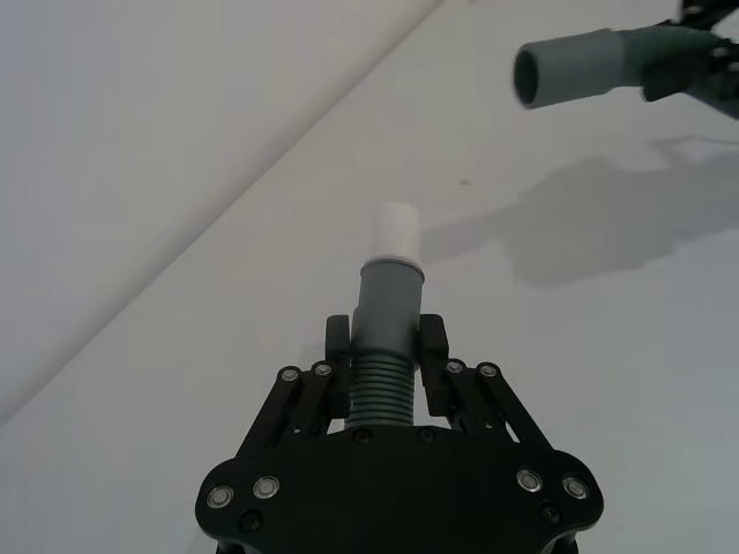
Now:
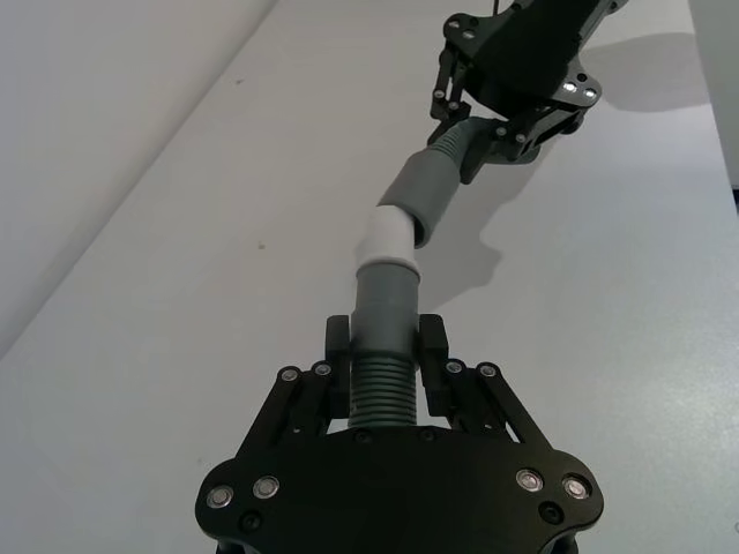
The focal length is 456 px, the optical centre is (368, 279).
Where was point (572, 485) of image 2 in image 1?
on the gripper
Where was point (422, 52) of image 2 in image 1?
out of view
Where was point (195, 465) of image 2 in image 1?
hidden
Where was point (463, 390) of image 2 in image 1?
on the gripper
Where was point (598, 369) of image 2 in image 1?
out of view
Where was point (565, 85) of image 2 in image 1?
out of view
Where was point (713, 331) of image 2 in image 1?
out of view
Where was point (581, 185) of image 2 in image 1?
out of view
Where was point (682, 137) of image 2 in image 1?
out of view
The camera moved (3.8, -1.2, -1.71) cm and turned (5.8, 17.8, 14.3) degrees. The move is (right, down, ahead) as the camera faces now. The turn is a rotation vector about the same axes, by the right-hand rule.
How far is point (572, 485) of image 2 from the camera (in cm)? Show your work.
Same point in image 1: it moves with the camera, so can't triangulate
Depth by eye ≈ 9.8 cm
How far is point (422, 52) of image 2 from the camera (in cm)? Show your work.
Same point in image 1: out of view, so can't triangulate
Depth by eye ≈ 54.1 cm
